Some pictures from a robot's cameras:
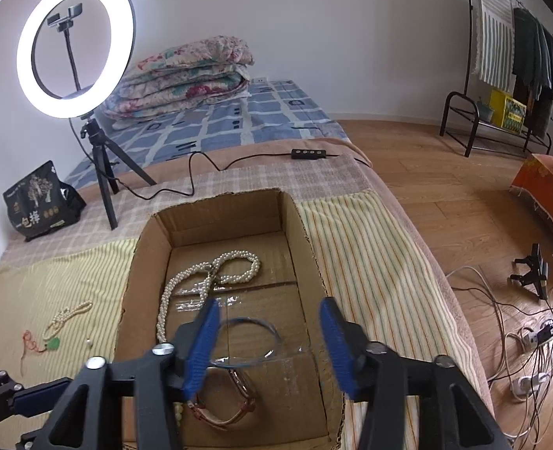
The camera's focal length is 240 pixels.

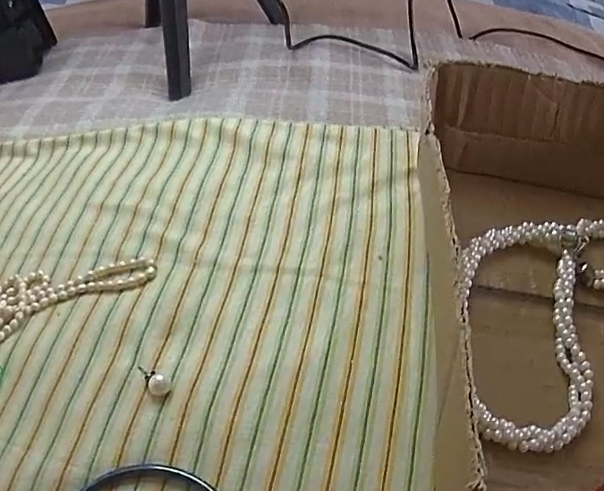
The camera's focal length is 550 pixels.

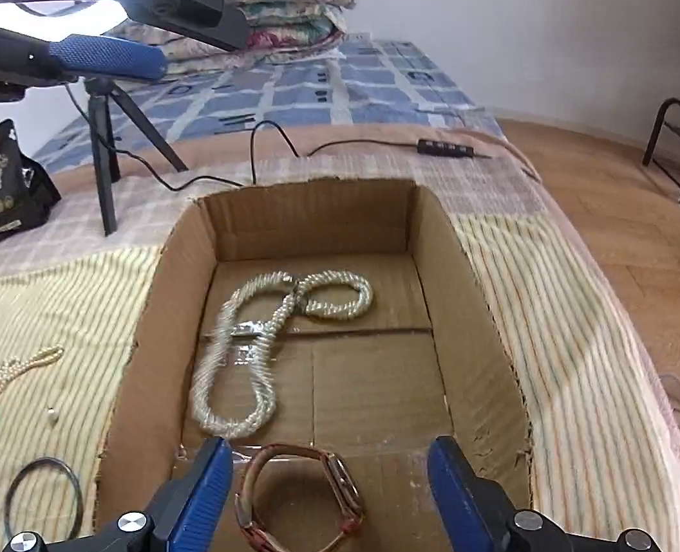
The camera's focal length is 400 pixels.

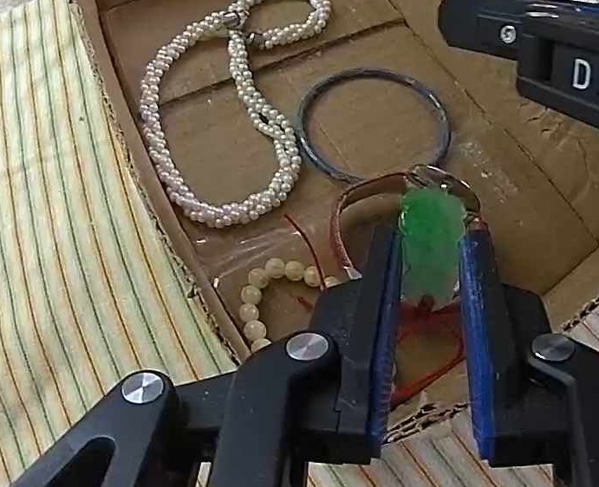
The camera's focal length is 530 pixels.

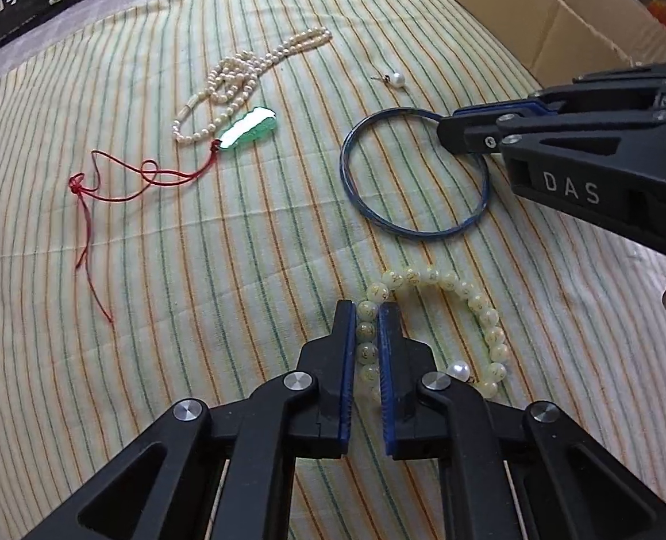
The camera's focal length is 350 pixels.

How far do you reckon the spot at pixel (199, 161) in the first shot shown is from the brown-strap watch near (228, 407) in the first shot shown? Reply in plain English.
46.3 centimetres or so.
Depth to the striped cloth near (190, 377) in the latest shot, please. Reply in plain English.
It's about 11.9 centimetres away.
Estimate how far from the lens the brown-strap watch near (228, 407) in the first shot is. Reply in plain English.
Looks like 15.8 centimetres.
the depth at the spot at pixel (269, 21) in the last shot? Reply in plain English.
18.3 centimetres from the camera.
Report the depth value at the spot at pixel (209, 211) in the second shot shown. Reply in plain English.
Estimated at 26.4 centimetres.
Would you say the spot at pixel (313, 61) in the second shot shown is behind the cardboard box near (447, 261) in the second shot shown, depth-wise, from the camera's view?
Yes.
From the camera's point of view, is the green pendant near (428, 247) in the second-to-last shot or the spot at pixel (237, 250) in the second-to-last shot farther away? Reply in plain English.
The spot at pixel (237, 250) in the second-to-last shot is deeper.
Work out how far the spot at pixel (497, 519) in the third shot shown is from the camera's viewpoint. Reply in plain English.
That's 6.8 centimetres.
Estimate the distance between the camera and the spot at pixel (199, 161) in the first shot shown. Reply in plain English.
Estimated at 49.5 centimetres.
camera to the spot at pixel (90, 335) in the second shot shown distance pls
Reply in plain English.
I'd say 21.2 centimetres.
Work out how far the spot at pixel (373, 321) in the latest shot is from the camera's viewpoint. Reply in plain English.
Roughly 12.9 centimetres from the viewpoint.
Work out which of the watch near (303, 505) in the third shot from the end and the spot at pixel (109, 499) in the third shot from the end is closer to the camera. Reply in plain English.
The spot at pixel (109, 499) in the third shot from the end, I think.
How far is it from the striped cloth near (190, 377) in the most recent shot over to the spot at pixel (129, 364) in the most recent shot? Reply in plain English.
About 2.7 centimetres apart.
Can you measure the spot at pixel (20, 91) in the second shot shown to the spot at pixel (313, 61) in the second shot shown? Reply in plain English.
It comes to 21.9 centimetres.
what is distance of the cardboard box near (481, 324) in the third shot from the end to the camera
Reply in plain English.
I'd estimate 18.9 centimetres.
